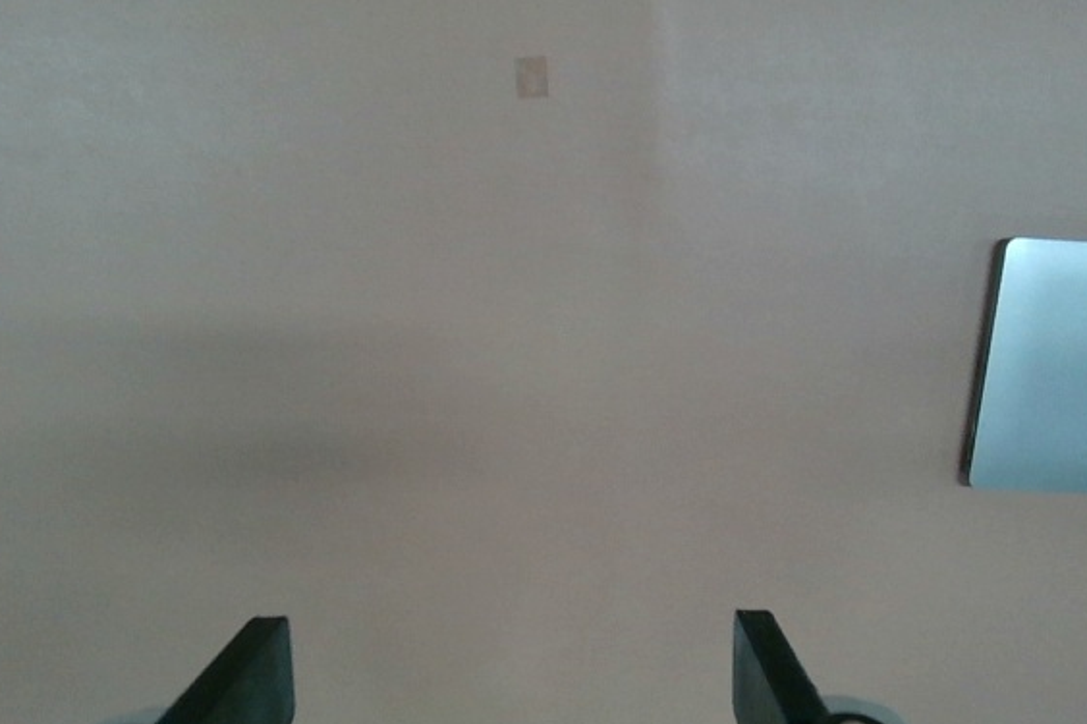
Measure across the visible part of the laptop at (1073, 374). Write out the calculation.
True size ≈ 20.8 cm
Endpoints: (1069, 489), (1079, 242)
Apparent size = √((1079 - 1069)² + (489 - 242)²) = 247 px
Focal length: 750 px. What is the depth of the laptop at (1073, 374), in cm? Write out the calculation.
Depth = focal length · true size / apparent size = 750 · 20.8 / 247 = 63.2 cm
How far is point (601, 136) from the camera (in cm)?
56.7
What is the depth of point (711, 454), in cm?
61.8
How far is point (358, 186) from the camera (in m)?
0.57
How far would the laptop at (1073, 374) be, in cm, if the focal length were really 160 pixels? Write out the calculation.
Depth = focal length · true size / apparent size = 160 · 20.8 / 247 = 13.5 cm
